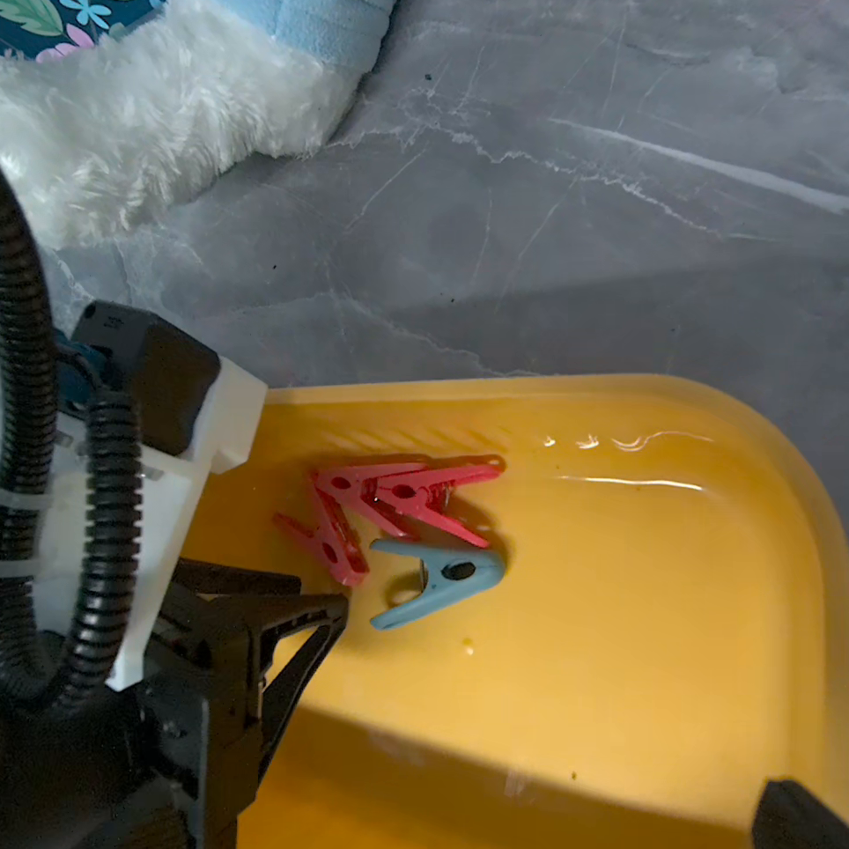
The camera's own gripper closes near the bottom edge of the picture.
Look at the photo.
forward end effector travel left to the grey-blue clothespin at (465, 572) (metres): 0.121
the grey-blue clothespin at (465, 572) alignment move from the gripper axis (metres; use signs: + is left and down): [-0.004, 0.041]
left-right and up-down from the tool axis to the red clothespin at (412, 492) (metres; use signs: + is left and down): [0.017, 0.020]
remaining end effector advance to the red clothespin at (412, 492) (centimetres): 14.2
